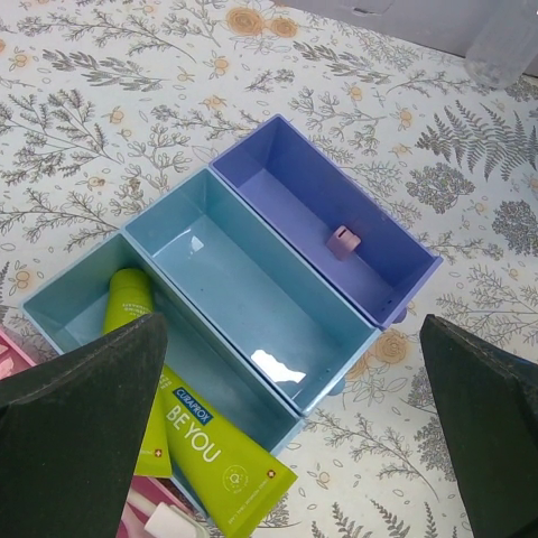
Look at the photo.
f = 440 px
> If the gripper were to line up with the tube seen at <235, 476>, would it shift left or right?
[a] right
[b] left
b
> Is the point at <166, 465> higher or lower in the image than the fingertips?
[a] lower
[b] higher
a
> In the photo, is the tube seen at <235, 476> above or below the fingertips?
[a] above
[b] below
b
